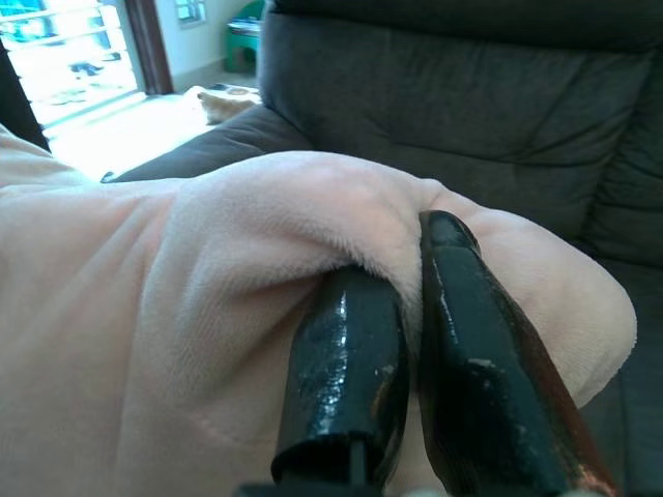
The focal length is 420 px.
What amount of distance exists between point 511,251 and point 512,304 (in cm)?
3.4

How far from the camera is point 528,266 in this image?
0.299 feet

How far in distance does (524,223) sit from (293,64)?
81.5cm

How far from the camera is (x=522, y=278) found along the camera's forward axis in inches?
3.50

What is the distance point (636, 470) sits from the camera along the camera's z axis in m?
0.445

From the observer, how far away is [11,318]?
108 millimetres

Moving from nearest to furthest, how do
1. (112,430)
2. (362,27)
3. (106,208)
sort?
(112,430), (106,208), (362,27)

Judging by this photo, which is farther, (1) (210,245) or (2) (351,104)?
(2) (351,104)

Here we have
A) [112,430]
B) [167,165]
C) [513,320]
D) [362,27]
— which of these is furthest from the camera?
[362,27]

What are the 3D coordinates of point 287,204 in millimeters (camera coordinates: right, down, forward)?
(-8, -7, 71)

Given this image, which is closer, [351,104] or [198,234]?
[198,234]

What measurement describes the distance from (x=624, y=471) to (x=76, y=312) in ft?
1.817

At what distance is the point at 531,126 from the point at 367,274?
0.768m

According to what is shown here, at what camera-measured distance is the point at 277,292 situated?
71 millimetres

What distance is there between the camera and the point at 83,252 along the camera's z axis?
0.372 feet

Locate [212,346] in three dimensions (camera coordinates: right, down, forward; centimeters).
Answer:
(-2.1, 1.8, 7.5)

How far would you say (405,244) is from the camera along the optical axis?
72 millimetres

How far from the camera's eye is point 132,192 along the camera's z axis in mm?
124

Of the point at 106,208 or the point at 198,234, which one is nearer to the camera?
the point at 198,234

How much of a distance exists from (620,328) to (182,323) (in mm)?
90

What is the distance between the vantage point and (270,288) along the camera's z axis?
0.071 meters

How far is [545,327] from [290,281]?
53 millimetres

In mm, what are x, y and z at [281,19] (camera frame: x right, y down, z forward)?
(-103, -455, 847)
